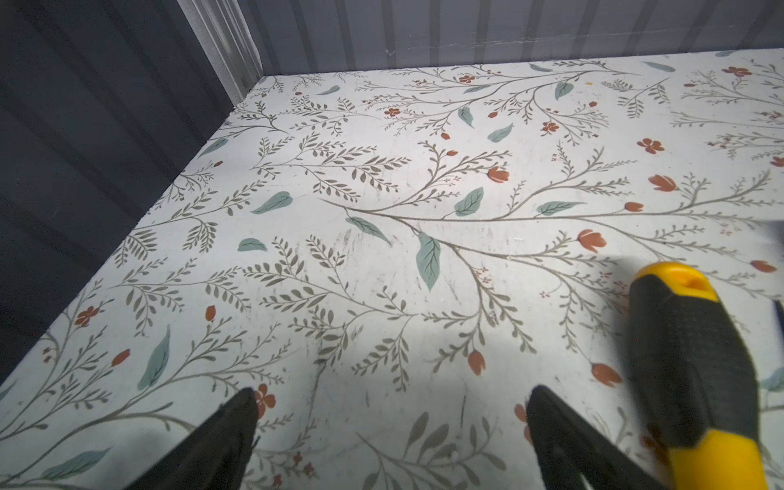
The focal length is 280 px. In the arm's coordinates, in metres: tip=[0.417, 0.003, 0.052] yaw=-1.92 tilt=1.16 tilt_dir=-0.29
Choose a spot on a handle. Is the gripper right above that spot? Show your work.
Handle: pixel (692, 368)
Where the gripper would land: (400, 424)
Error right in the image: about 0.110 m
Error up in the image: about 0.009 m
Image right, in the arm's axes = (cos(yaw), sin(yaw)) = (cos(-1.92), sin(-1.92)) = (-0.342, -0.940)
Image up, in the arm's axes = (-sin(yaw), cos(yaw)) = (0.940, -0.342)
Move = error right * image right + error up * image up = 0.110 * (-0.342, -0.940) + 0.009 * (0.940, -0.342) = (-0.029, -0.106) m
Target = tip + move = (0.417, 0.003) + (-0.029, -0.106) = (0.388, -0.103) m
Length of the move = sqrt((-0.029)^2 + (-0.106)^2) = 0.110 m
Lined up (within 0.02 m)? 0.110 >= 0.02, so no
